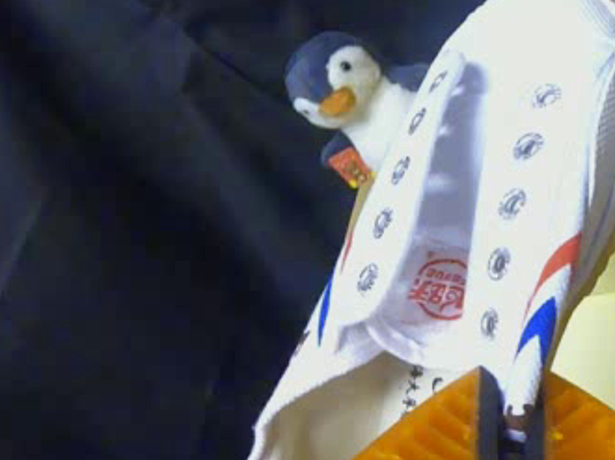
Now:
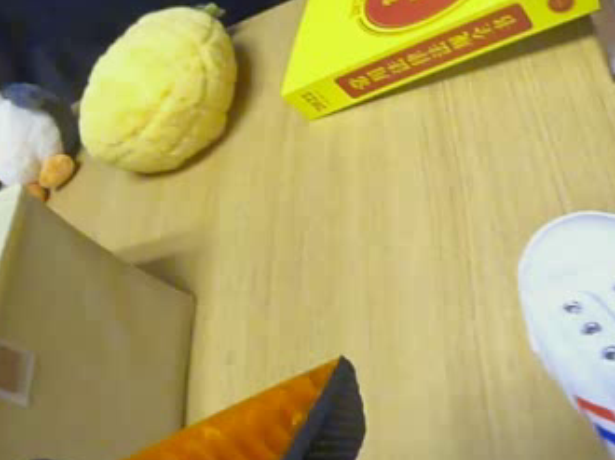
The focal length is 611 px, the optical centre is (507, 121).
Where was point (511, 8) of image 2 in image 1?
out of view
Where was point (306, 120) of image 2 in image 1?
out of view
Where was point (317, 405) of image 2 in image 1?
on the gripper
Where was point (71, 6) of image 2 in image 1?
out of view
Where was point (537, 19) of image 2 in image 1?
out of view
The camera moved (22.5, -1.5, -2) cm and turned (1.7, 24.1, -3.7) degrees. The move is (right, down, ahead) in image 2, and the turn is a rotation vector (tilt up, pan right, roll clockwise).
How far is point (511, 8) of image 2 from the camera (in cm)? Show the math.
In image 1: out of view, so can't triangulate
Depth ≈ 41.3 cm
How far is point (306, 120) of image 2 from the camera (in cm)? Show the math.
In image 1: out of view, so can't triangulate
Depth ≈ 49.1 cm
